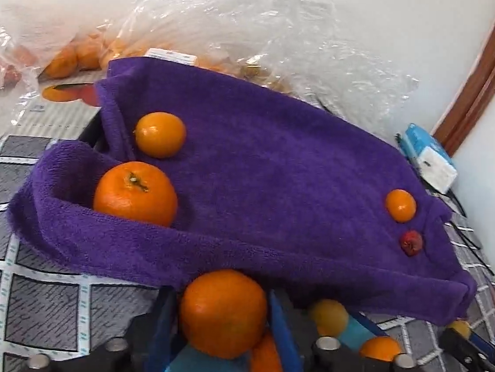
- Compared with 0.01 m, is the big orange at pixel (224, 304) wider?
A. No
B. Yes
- B
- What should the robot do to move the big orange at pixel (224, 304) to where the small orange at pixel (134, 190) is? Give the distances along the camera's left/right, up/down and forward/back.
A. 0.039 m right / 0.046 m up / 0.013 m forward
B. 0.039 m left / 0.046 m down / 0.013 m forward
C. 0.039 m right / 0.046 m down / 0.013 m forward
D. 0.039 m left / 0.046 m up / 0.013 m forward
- D
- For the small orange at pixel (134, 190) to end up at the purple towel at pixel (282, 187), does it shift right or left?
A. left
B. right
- B
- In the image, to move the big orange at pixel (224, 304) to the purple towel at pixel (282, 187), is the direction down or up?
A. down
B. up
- B
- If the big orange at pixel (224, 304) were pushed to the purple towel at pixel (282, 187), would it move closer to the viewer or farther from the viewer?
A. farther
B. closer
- A
